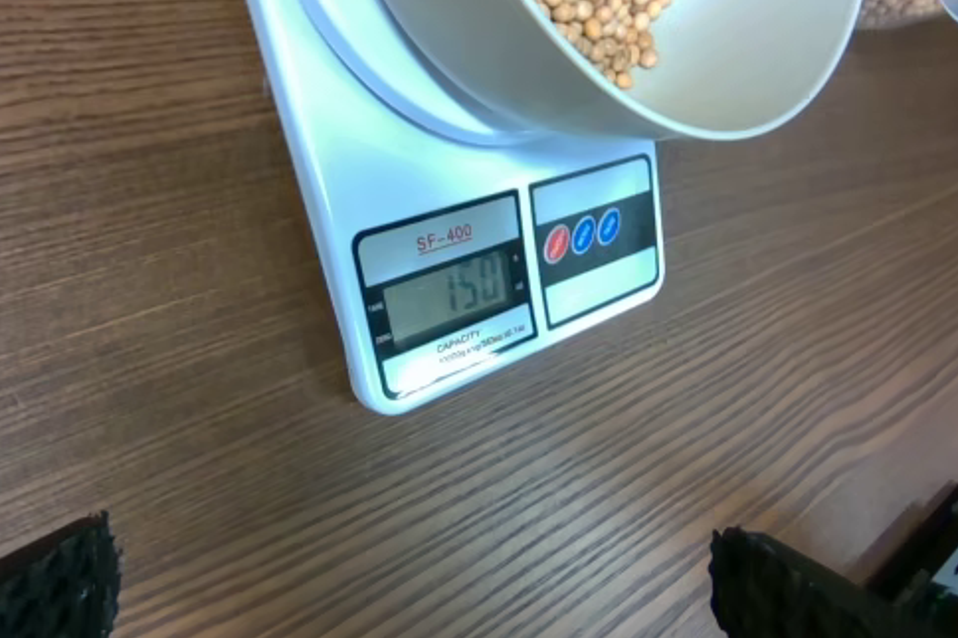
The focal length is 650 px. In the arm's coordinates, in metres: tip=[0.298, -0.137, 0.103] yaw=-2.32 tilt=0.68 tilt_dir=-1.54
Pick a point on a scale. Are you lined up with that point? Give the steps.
Scale: pixel (489, 222)
Spot straight below the gripper: (235, 438)
Gap right in the picture ≈ 0.079 m
Gap up in the picture ≈ 0.071 m
Picture right, in the arm's axes = (cos(yaw), sin(yaw)) = (cos(-2.32), sin(-2.32)) = (-0.681, -0.732)
Picture up, in the arm's axes = (-sin(yaw), cos(yaw)) = (0.732, -0.681)
Move = gap right × picture right + gap up × picture up = 0.079 × (-0.681, -0.732) + 0.071 × (0.732, -0.681) = (-0.002, -0.106) m
Goal = tip + move = (0.298, -0.137) + (-0.002, -0.106) = (0.296, -0.243) m
Length of the move = √((-0.002)² + (-0.106)²) = 0.106 m
Lined up (within 0.02 m)? 0.106 ≥ 0.02, so no
